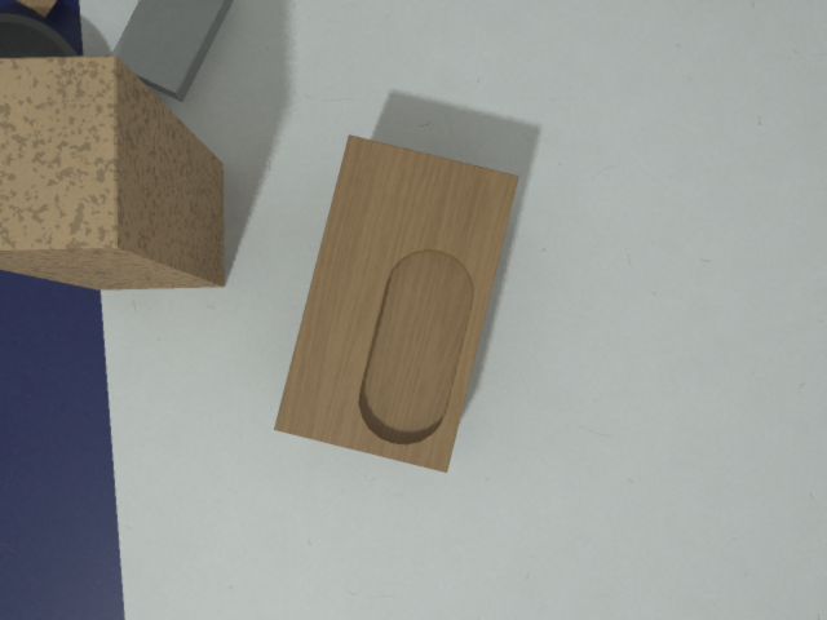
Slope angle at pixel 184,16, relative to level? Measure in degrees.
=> 0 degrees
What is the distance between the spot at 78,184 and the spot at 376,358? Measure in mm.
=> 158 millimeters
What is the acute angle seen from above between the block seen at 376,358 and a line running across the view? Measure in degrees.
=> 76 degrees
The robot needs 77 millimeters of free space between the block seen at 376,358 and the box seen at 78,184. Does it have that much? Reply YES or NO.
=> NO
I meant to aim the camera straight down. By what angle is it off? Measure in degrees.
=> 3 degrees
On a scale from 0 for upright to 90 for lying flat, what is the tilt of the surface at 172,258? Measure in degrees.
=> 0 degrees
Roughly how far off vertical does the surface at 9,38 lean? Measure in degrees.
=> 19 degrees
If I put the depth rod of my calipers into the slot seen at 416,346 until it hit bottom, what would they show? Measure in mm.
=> 10 millimeters
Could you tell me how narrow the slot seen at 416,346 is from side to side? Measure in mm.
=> 41 millimeters
